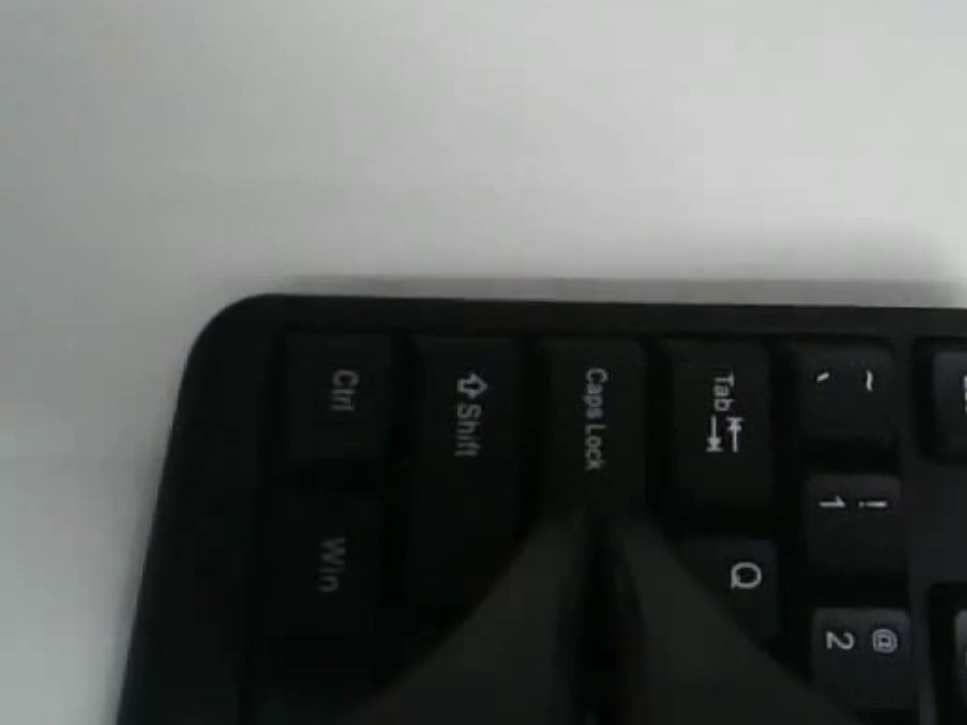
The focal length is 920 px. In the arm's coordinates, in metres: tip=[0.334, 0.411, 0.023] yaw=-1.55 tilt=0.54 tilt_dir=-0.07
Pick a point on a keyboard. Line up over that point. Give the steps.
Keyboard: at (604, 435)
Going straight down, the gripper lands at: (577, 598)
Offset right in the picture ≈ 0.003 m
Offset up in the picture ≈ 0.026 m
Picture right, in the arm's axes = (cos(yaw), sin(yaw)) = (cos(-1.55), sin(-1.55)) = (0.021, -1.000)
Picture up, in the arm's axes = (-sin(yaw), cos(yaw)) = (1.000, 0.021)
Move = offset right × picture right + offset up × picture up = 0.003 × (0.021, -1.000) + 0.026 × (1.000, 0.021) = (0.026, -0.002) m
Goal = tip + move = (0.334, 0.411) + (0.026, -0.002) = (0.360, 0.409) m
Distance to move = √(0.026² + (-0.002)²) = 0.026 m
Lined up before the move (within 0.02 m)? 0.026 ≥ 0.02, so no
